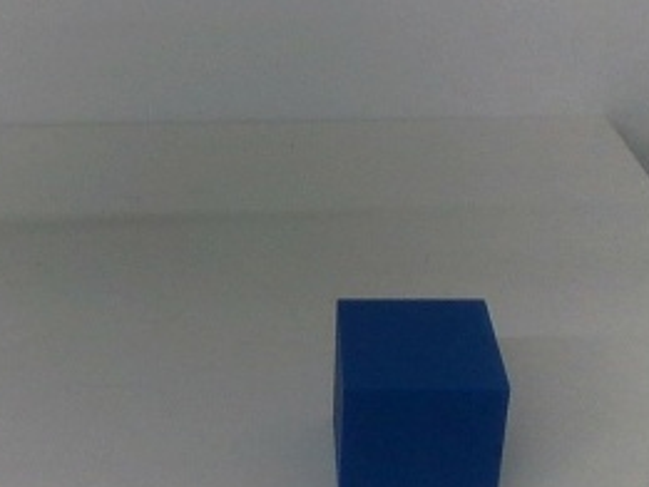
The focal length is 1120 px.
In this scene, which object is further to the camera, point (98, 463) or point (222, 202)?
point (222, 202)

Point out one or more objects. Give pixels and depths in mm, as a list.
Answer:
- blue cube (418, 406): 336 mm

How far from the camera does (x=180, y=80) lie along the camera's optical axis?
0.637 m

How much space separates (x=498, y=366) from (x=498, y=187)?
0.255 meters

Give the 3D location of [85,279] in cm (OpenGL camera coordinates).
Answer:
(-10.5, -1.6, -49.0)

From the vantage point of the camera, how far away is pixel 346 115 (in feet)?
2.150

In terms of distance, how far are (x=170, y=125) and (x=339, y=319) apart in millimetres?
298

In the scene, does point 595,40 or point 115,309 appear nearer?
point 115,309

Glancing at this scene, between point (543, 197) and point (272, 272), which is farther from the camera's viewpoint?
point (543, 197)

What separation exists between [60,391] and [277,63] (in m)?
0.278

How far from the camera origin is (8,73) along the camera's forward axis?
627 millimetres

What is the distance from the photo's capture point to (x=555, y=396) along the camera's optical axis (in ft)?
1.404

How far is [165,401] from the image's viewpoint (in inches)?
16.48

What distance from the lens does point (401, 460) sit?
350 millimetres

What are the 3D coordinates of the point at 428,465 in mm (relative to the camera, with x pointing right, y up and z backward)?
(32, -69, -351)

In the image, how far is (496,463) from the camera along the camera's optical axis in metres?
0.352

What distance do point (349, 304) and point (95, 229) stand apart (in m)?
0.198

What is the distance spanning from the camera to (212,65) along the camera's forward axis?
2.081 feet
